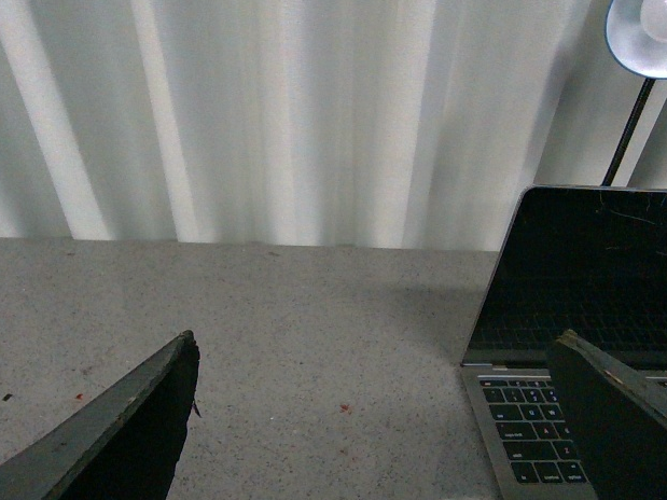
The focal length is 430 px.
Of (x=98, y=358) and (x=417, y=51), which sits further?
(x=417, y=51)

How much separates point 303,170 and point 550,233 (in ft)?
1.08

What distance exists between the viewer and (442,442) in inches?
14.35

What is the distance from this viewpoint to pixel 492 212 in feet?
2.05

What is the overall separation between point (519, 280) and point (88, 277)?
0.51 m

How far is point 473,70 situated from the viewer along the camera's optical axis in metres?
0.53

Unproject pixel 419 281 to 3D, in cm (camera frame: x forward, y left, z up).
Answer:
(57.1, -11.5, -4.2)

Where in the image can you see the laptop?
(579, 314)

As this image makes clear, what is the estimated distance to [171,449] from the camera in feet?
0.28

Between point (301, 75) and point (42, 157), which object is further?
point (42, 157)

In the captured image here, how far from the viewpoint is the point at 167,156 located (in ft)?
1.84

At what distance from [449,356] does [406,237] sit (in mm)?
221

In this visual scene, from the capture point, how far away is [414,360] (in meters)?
0.45

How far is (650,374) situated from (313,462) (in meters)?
0.36

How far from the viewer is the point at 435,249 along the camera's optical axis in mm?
674

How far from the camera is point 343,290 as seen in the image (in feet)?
1.79

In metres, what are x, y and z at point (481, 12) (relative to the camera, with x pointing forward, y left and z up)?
(0.493, -0.170, 0.273)
